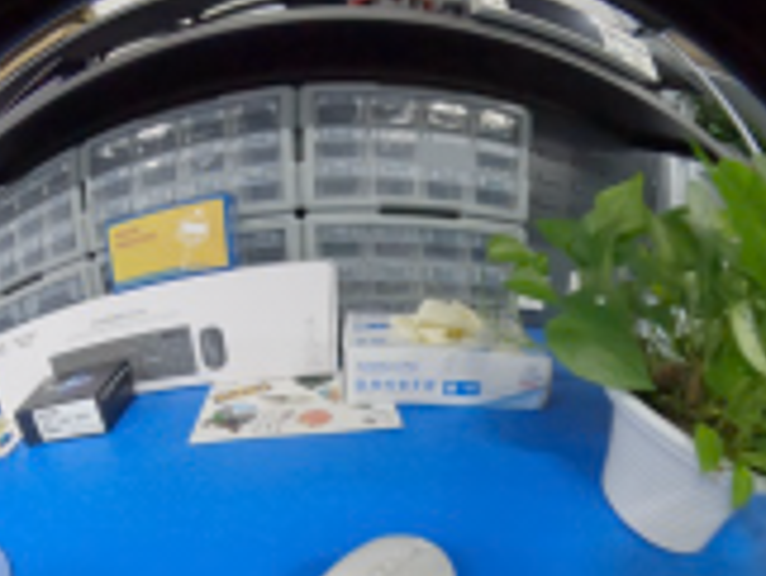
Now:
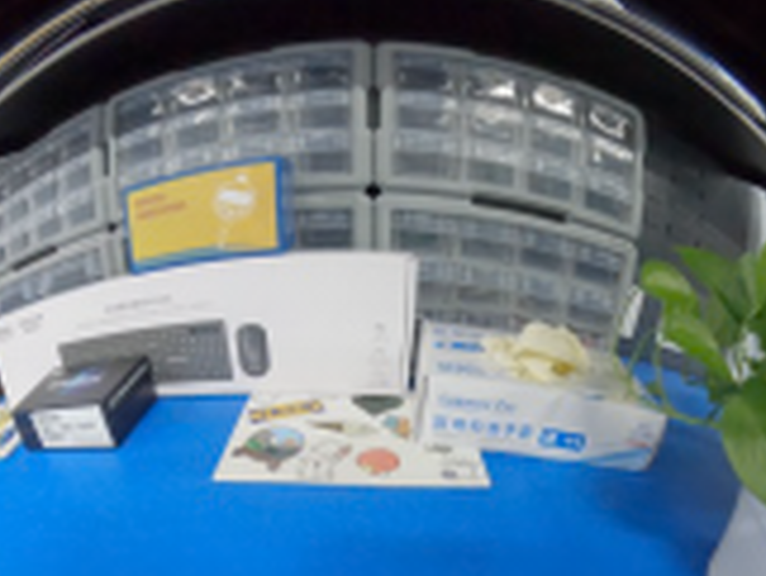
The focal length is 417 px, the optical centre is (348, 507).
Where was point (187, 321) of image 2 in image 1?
[159, 328]
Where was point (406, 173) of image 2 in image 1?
[326, 195]
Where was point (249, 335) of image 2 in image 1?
[209, 336]
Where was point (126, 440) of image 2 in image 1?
[113, 428]
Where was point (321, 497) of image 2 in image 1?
[272, 445]
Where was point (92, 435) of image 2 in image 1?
[87, 424]
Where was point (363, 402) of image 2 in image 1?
[302, 380]
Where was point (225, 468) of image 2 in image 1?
[198, 435]
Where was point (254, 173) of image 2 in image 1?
[207, 208]
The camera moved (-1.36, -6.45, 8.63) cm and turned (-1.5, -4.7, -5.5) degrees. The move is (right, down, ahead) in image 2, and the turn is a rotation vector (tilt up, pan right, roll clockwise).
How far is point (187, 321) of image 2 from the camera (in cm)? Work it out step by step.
Match in image 1: (159, 328)
Lens distortion: too large to triangulate
Depth ≈ 34.4 cm
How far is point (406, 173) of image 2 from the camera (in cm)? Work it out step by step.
Match in image 1: (326, 195)
Lens distortion: too large to triangulate
Depth ≈ 28.5 cm
